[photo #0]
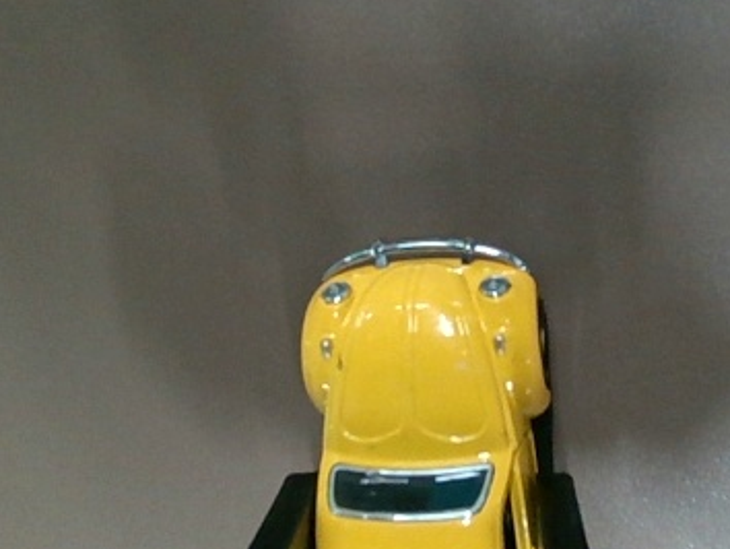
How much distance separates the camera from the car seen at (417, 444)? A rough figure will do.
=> Roughly 14 cm.
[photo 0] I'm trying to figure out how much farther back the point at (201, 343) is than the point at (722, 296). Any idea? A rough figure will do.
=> Roughly 4 cm.
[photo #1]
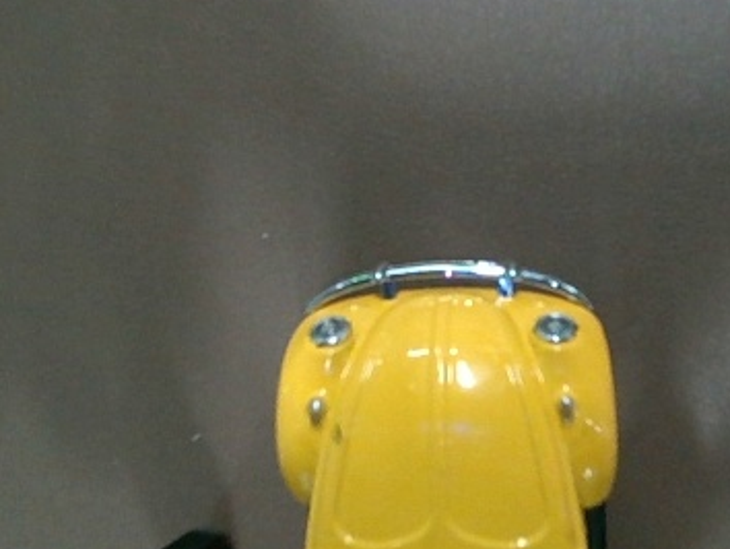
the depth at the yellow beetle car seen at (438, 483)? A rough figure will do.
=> Roughly 10 cm.
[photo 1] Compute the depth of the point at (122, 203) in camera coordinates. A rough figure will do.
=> Roughly 14 cm.
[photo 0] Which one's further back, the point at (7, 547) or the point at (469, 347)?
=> The point at (7, 547).
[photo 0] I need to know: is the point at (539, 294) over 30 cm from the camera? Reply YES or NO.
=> NO.
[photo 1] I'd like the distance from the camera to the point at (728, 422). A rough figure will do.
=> Roughly 12 cm.
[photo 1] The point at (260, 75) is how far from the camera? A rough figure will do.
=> Roughly 13 cm.
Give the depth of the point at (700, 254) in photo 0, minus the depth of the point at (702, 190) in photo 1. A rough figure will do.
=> 3 cm.
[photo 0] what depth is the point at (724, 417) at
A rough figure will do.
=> Roughly 15 cm.
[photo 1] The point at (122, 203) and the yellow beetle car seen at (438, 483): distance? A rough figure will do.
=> Roughly 7 cm.
